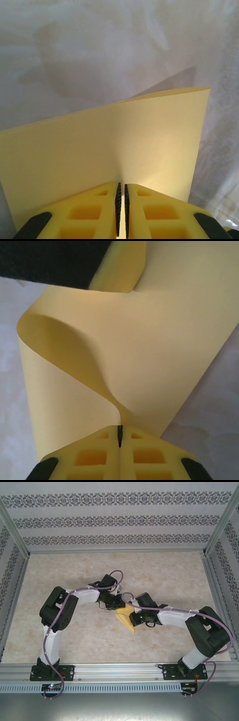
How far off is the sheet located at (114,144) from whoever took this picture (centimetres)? 8.4 cm
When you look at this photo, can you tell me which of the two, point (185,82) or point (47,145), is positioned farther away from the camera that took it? point (185,82)
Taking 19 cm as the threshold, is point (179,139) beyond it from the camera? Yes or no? no
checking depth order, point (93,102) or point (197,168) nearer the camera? point (93,102)
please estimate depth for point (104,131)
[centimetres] 7.8 cm
